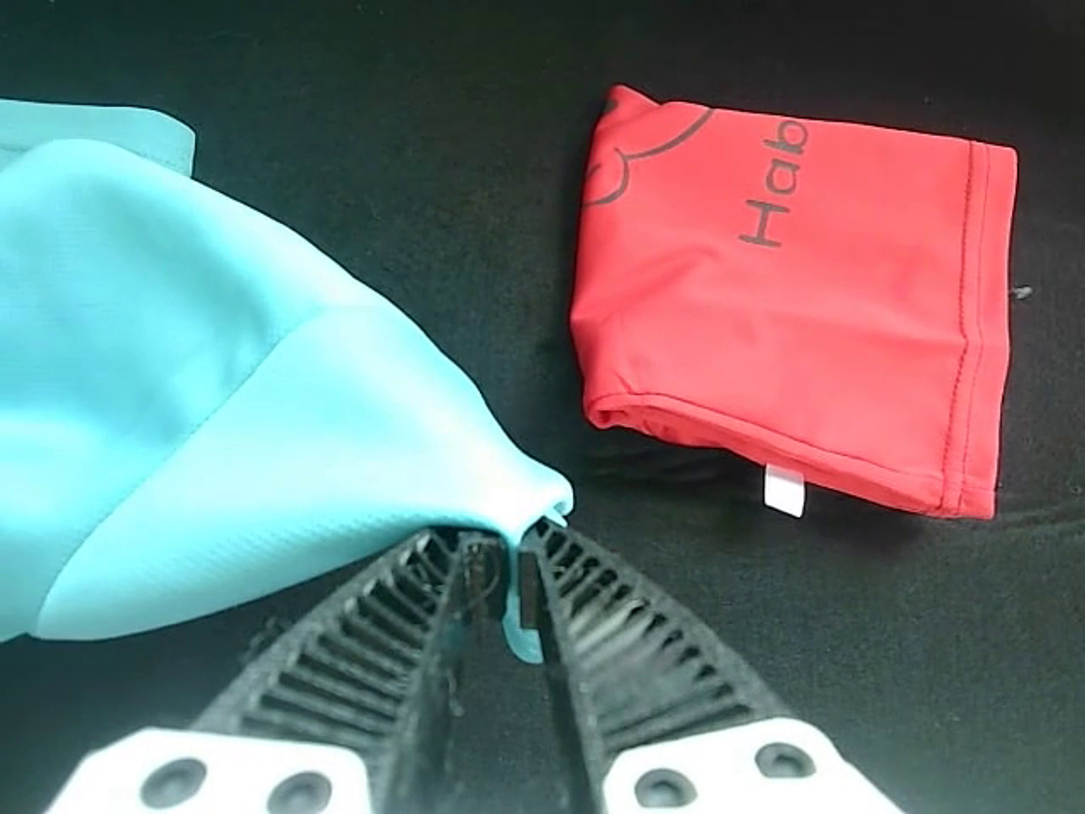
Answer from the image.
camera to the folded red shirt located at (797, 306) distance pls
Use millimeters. Approximately 265 millimeters
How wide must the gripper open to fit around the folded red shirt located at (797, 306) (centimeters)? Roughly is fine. Approximately 16 centimeters
